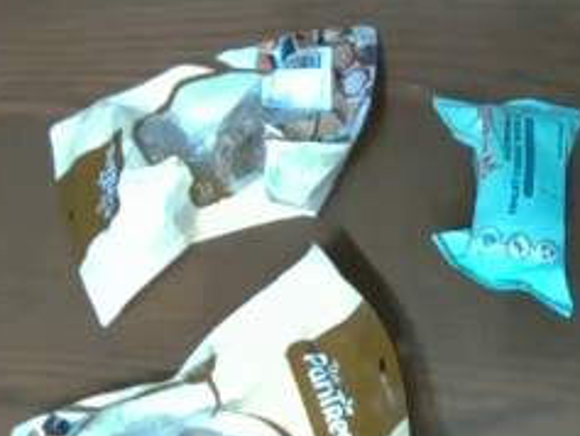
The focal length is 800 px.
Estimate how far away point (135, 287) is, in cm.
47.6
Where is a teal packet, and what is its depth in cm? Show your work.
Pixel: (510, 251)
Edge pixels: (497, 291), (509, 102)
Size in pixels = √((509 − 497)² + (291 − 102)²) = 189 px
Physical size ≈ 10.5 cm
Depth = focal length × physical size / size in pixels = 800 × 10.5 / 189 = 44.4 cm
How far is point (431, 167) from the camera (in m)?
0.471
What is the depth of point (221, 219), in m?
0.479
